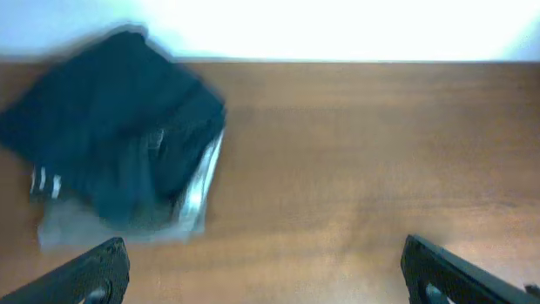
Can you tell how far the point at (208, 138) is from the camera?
46.9 cm
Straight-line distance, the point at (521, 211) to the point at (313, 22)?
61.1 cm
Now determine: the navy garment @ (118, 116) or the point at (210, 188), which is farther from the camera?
the point at (210, 188)
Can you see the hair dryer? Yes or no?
no
